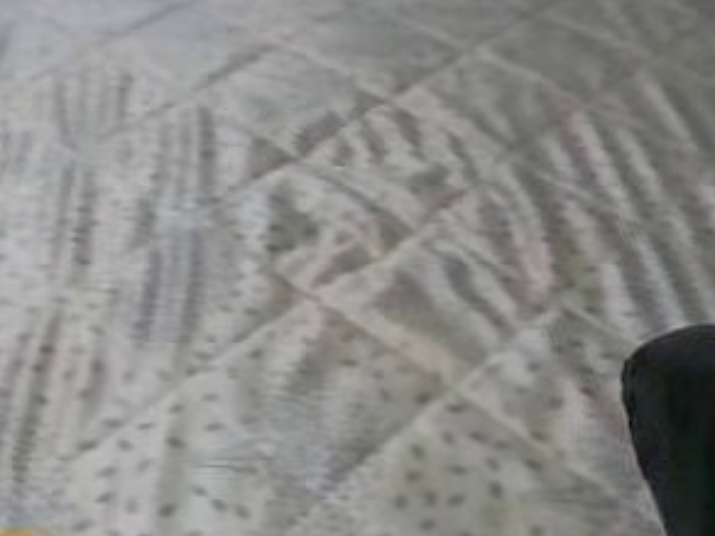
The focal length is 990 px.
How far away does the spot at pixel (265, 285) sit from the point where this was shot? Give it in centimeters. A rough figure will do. 55 centimeters from the camera.
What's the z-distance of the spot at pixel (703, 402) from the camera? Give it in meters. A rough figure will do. It's roughly 0.09 meters from the lens.
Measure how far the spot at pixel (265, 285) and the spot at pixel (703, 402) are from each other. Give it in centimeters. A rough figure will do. I get 46 centimeters.
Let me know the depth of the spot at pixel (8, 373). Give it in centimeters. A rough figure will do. That's 48 centimeters.
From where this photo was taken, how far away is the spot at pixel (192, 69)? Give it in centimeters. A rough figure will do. It's 70 centimeters away.
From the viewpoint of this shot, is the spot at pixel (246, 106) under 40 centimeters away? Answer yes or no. no
